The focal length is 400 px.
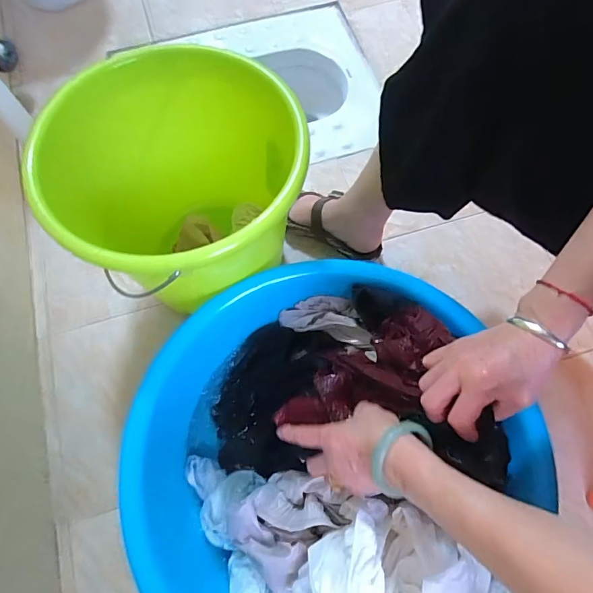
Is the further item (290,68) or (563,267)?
(290,68)

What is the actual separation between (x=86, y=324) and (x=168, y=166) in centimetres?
30.4

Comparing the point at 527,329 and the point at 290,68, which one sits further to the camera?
the point at 290,68

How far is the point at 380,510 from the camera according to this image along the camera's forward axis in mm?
448

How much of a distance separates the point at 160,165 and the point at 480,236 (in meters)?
0.577

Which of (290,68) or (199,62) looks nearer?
(199,62)

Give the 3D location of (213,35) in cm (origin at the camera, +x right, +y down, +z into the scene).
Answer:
(-19.0, -60.1, 92.9)

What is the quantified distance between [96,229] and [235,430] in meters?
0.384

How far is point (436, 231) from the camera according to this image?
75.6cm

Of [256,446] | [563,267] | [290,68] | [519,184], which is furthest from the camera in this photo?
[290,68]

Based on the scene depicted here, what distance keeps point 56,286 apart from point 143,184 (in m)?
0.235

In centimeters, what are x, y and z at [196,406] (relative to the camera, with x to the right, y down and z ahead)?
(-14.7, 16.1, 59.4)

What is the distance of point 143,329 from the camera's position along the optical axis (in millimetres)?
673

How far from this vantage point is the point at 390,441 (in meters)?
0.364

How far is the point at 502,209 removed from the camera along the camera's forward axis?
1.679ft

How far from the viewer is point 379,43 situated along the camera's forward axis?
92.4cm

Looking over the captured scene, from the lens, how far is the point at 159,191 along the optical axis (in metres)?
0.686

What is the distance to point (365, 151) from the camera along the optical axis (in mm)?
829

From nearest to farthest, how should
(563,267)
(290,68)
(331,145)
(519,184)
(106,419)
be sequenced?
(563,267) < (519,184) < (106,419) < (331,145) < (290,68)

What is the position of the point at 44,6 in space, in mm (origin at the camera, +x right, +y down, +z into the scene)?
(-607, -700, 973)

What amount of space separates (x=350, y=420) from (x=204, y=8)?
1.026 metres

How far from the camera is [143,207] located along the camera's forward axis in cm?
69.2

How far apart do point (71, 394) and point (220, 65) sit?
21.81 inches
